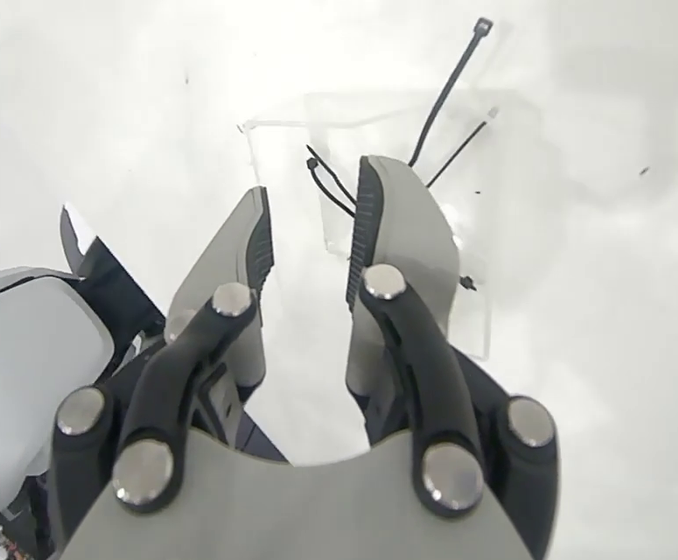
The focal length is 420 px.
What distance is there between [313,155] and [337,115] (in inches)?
0.95

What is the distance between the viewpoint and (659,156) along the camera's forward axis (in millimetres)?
140

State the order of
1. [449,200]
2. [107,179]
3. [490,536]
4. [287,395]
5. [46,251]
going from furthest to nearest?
1. [46,251]
2. [287,395]
3. [107,179]
4. [449,200]
5. [490,536]

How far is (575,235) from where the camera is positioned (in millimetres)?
168

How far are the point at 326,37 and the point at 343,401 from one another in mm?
226

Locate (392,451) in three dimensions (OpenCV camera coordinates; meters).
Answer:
(0.008, 0.023, 0.065)

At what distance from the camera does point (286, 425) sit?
35.2cm

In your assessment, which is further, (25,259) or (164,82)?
(25,259)

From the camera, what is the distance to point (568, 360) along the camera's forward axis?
0.204 metres

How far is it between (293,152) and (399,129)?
0.181ft

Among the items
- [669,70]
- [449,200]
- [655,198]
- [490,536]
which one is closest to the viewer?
[490,536]

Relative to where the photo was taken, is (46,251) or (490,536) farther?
(46,251)

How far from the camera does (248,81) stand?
18.5cm

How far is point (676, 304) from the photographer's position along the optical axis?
0.168 m

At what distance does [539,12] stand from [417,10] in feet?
0.130

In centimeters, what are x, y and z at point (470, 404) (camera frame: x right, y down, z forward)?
(2.0, 1.8, 6.8)

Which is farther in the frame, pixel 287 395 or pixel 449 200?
pixel 287 395

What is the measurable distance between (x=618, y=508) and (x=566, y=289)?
0.140 meters

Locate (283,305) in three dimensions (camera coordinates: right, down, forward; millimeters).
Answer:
(-31, 15, 269)

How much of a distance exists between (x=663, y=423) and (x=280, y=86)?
0.223m

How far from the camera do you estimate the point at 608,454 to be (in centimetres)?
22.7

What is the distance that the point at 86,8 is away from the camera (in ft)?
0.648

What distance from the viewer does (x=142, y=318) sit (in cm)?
60.1
